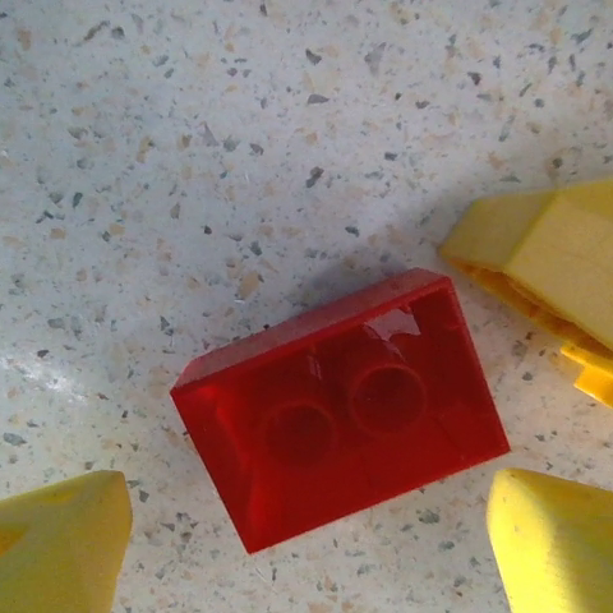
From the hand camera's perspective, the loose brick at column 337, row 409 is offset from the gripper centerline by 1.6 centimetres up.
Looking down the gripper's axis, the fingertips are behind the loose brick at column 337, row 409 by 0.6 centimetres.
The arm's lateral step to align the jaws with the loose brick at column 337, row 409 is 0.5 centimetres to the right.
